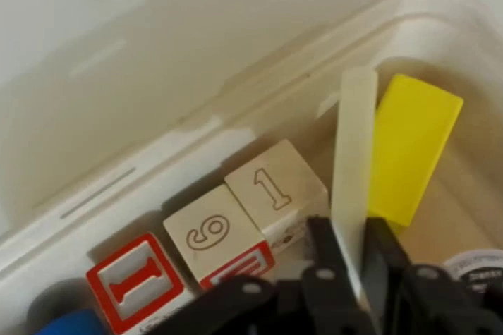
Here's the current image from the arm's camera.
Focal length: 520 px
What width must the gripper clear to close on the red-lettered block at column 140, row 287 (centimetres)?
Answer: about 3.0 centimetres
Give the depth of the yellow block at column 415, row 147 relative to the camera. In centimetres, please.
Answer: about 19.1 centimetres
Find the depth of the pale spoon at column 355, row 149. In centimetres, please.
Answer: about 16.1 centimetres
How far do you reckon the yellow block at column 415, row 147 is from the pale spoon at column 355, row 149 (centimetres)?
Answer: about 4.1 centimetres
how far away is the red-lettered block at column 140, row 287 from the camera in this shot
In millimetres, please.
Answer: about 188 millimetres
